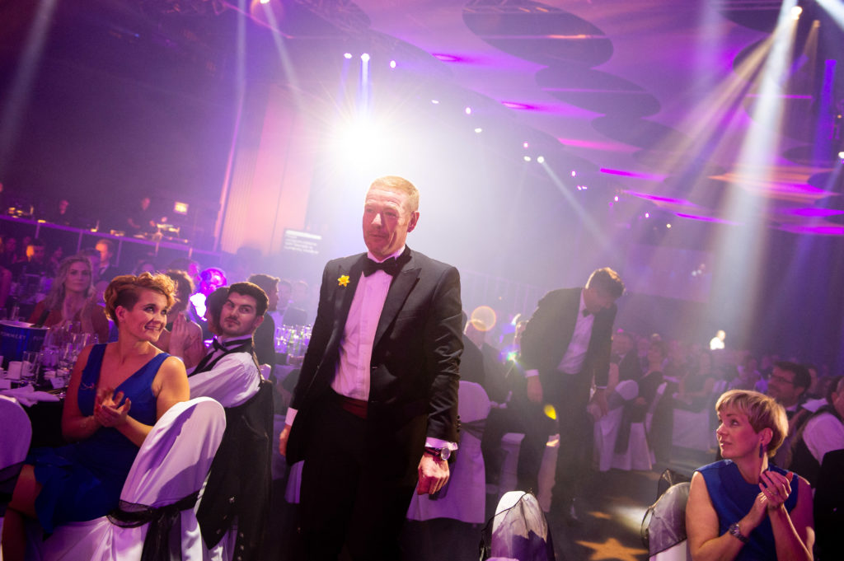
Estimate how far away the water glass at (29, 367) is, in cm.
296.9
